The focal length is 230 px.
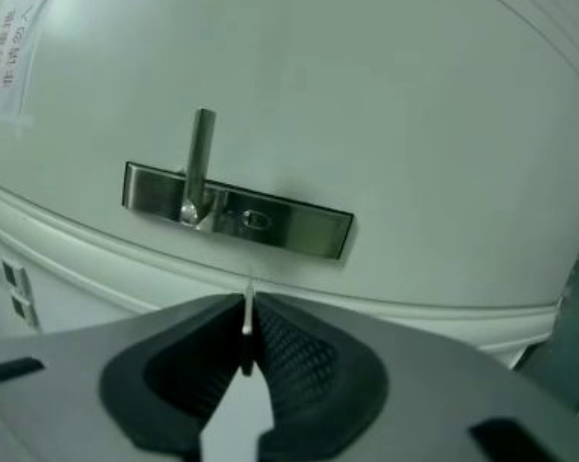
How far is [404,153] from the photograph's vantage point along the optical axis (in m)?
0.29

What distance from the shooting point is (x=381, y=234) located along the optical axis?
332 millimetres

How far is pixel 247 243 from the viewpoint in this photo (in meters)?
0.32

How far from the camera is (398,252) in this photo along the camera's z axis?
346 mm

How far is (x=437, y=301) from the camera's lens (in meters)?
0.39

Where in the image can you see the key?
(248, 310)

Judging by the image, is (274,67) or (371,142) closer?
(274,67)

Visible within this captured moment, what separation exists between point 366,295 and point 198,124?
344 mm

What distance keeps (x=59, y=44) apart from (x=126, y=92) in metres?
0.19

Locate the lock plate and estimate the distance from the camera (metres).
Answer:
(236,207), 0.291 metres

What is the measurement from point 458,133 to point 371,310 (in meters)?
0.30

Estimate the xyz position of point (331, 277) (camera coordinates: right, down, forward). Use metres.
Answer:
(0.064, 0.070, 0.351)

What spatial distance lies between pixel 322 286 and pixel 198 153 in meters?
0.26

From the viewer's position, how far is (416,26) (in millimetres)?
228

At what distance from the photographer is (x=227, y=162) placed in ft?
0.91

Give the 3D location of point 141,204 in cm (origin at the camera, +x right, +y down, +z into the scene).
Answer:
(-21.0, -3.1, 28.2)

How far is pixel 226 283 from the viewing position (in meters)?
0.34
